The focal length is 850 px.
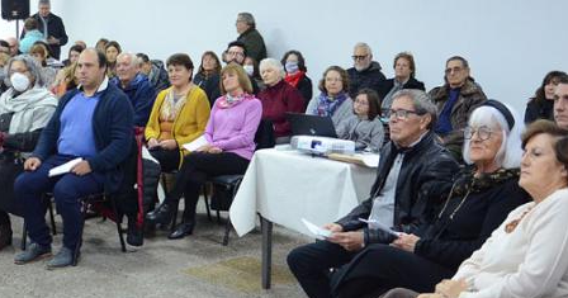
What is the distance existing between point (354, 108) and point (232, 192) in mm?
964

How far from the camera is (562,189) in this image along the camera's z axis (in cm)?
246

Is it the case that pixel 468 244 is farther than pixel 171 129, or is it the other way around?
pixel 171 129

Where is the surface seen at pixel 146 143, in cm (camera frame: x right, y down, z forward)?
(-96, -3, 588)

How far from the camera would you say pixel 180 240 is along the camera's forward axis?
17.5ft

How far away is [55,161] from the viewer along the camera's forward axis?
485cm

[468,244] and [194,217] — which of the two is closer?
[468,244]

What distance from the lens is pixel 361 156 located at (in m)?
4.04

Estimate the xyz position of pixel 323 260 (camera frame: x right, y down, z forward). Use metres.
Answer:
(0.16, 0.44, 3.43)

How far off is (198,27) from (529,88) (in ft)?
13.7

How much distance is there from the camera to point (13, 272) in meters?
4.56

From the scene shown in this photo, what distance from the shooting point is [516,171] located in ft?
9.67

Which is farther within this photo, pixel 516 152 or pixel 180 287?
pixel 180 287

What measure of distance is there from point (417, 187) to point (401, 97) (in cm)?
36

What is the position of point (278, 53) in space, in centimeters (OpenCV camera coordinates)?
(-6, -103, 916)

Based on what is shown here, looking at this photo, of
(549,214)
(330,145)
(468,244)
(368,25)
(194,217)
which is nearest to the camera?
(549,214)

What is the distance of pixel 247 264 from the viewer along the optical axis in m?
4.84

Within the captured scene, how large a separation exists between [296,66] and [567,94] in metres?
5.02

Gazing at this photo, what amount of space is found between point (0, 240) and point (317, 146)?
2128 millimetres

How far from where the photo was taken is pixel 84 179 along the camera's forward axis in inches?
185

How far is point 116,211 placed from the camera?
4891 mm

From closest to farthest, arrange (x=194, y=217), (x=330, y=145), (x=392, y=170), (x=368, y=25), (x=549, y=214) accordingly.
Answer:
(x=549, y=214), (x=392, y=170), (x=330, y=145), (x=194, y=217), (x=368, y=25)

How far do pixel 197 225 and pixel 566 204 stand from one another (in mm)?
3680
